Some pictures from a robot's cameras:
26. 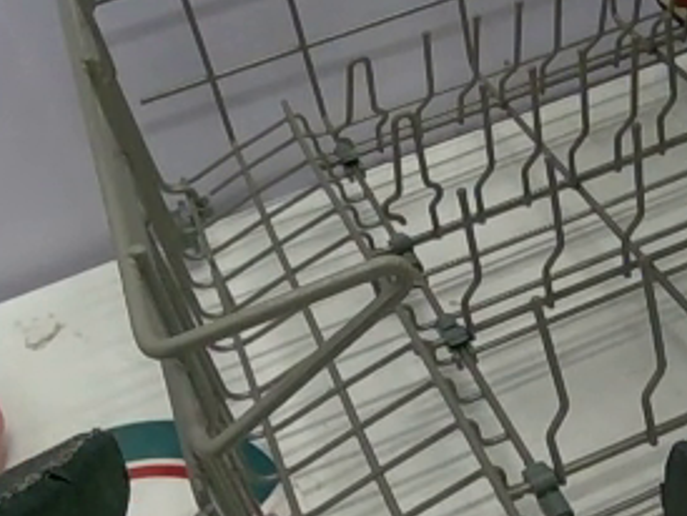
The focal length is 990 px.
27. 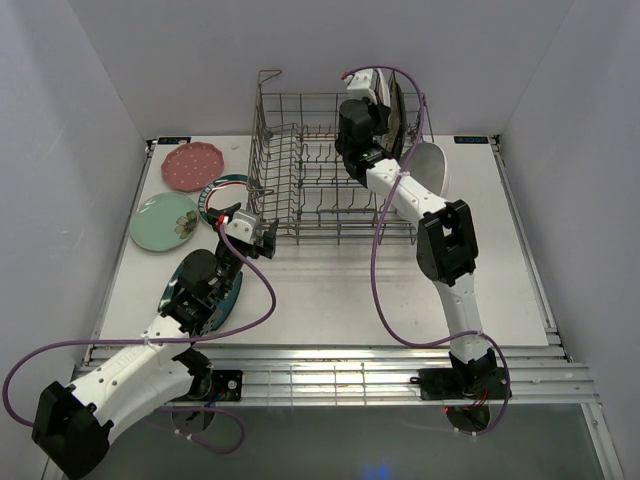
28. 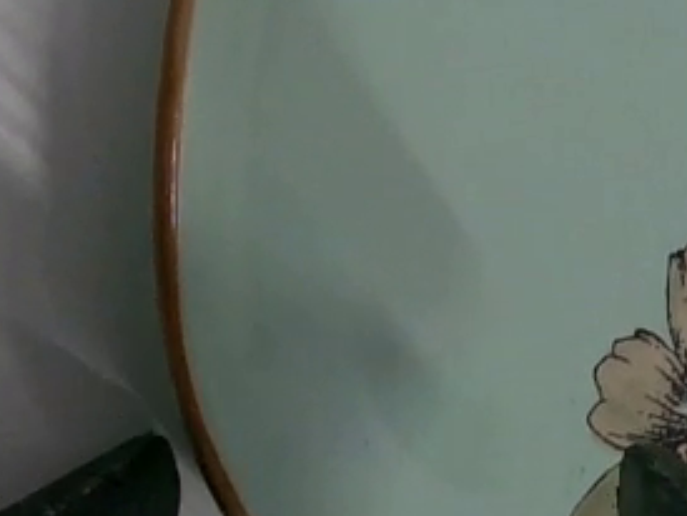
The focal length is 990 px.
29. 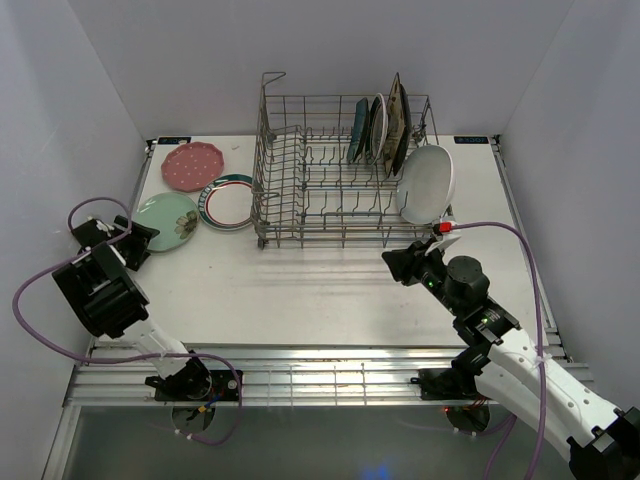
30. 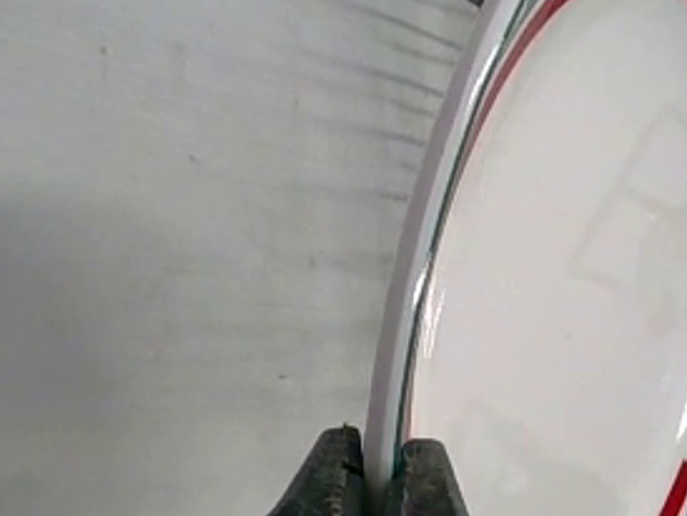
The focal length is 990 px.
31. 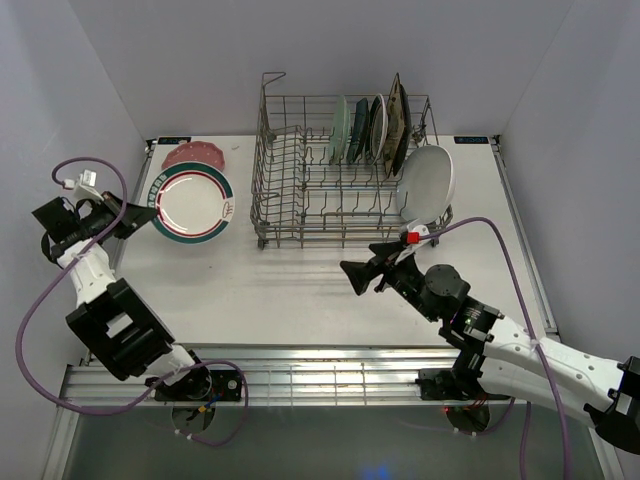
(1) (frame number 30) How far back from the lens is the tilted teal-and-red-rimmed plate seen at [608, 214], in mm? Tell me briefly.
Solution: 220 mm or so.
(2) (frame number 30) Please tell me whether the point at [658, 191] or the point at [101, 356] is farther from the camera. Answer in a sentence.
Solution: The point at [101, 356] is more distant.
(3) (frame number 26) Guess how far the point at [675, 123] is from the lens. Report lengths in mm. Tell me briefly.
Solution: Roughly 626 mm from the viewpoint.
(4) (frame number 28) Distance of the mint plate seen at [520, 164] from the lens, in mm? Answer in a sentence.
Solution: That's 186 mm.
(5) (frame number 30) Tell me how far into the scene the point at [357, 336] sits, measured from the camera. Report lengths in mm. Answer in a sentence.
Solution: That's 420 mm.
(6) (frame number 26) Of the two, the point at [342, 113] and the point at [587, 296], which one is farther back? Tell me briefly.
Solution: The point at [342, 113].
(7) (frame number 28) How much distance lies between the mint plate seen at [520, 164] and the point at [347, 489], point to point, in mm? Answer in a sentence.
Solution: I get 68 mm.
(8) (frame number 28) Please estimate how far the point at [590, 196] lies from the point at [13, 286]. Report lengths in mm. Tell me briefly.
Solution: roughly 113 mm
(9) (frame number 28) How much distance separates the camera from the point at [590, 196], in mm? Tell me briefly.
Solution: Somewhere near 198 mm.
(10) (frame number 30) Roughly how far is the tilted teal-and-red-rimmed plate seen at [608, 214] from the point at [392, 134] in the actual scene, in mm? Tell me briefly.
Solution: About 243 mm.
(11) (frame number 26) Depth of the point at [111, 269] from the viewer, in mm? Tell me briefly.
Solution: Around 674 mm.
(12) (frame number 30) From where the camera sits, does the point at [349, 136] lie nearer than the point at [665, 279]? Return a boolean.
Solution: false
